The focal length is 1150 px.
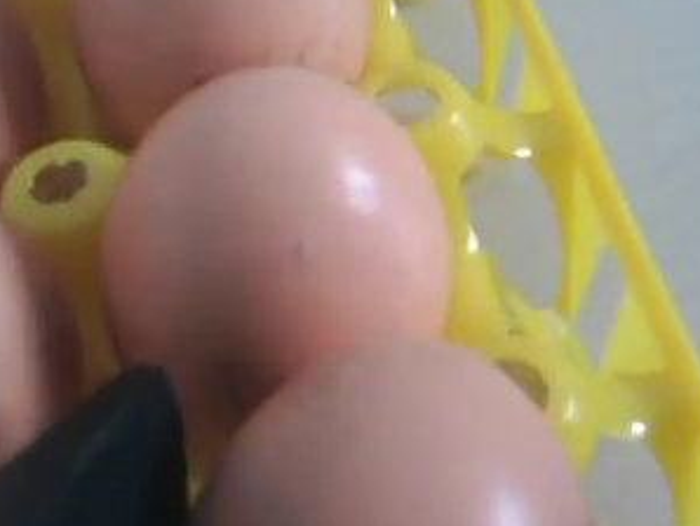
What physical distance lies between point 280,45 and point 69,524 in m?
0.070

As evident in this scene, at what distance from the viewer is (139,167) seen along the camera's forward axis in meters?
0.131

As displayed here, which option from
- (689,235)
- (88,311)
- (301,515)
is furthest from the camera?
(689,235)

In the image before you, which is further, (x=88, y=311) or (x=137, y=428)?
(x=88, y=311)

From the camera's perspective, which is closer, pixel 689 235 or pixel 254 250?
pixel 254 250

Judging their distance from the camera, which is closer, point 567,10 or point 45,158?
point 45,158

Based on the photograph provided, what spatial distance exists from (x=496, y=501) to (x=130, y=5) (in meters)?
0.086

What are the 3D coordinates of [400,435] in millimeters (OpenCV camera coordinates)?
(4, 15, 101)

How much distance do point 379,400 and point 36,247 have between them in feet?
0.175

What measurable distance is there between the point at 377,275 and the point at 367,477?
0.028 metres

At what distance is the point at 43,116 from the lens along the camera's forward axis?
16.1cm

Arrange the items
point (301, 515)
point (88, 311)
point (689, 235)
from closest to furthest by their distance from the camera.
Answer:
point (301, 515) < point (88, 311) < point (689, 235)

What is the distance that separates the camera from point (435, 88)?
15.7cm

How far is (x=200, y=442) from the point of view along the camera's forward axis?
12.7cm

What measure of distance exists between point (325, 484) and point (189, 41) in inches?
2.70

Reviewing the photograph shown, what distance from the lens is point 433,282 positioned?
0.128m

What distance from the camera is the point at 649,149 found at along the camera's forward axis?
208 mm

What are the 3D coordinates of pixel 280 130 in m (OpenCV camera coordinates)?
(-0.007, -0.014, 0.124)

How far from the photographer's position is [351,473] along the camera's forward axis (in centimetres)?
10.0

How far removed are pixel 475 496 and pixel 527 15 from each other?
0.103 m

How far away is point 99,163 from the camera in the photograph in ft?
0.489

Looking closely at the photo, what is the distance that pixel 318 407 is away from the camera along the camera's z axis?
0.348ft

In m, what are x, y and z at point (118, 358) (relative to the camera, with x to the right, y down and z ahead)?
(-0.025, 0.010, 0.134)
